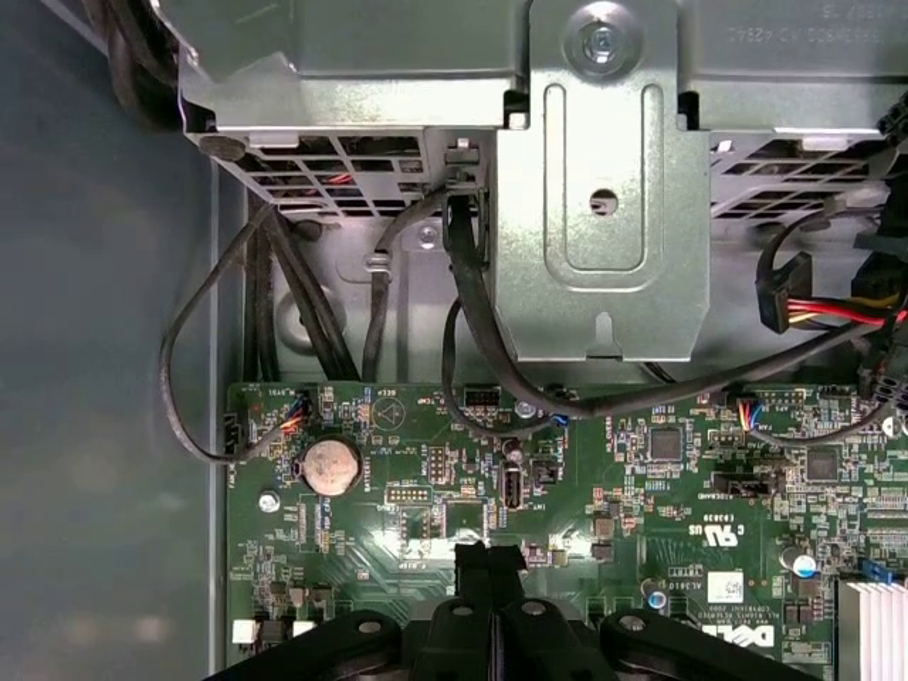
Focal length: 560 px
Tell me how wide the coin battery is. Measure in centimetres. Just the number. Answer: 2.0
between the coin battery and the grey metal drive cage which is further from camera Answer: coin battery
